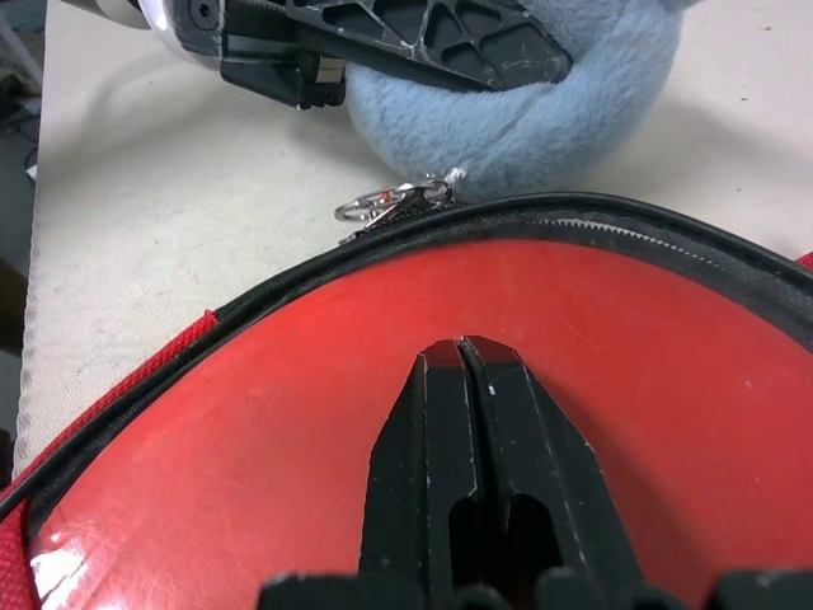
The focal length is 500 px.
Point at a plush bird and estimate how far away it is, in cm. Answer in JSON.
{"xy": [529, 139], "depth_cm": 12.4}
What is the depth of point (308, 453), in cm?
10.0
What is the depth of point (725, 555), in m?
0.081
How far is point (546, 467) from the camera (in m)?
0.063
